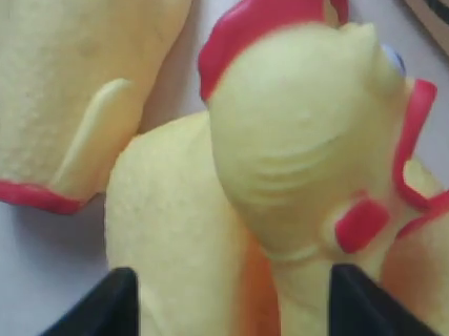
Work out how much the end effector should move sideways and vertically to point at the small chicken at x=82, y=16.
The move is 5.5 centimeters to the left and 5.6 centimeters up.
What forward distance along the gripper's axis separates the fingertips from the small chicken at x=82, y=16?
10.0 centimeters.
